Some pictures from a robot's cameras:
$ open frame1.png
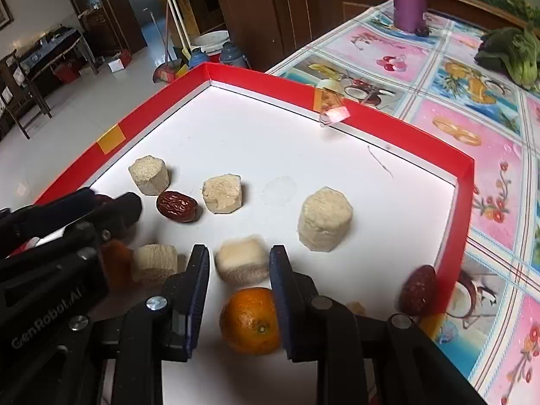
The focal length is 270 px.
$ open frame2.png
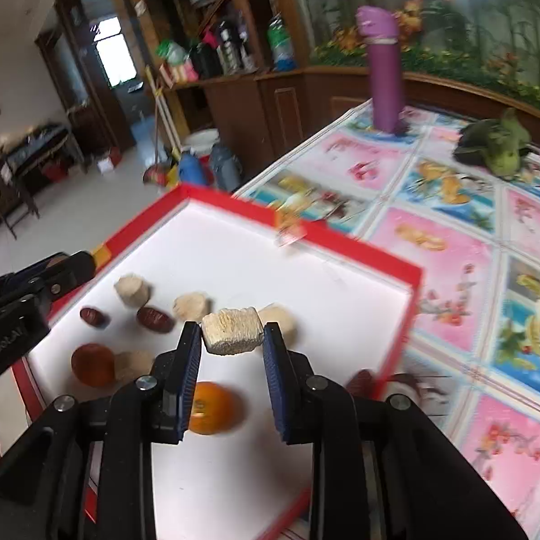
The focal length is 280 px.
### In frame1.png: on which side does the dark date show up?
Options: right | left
left

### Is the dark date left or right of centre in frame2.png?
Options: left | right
right

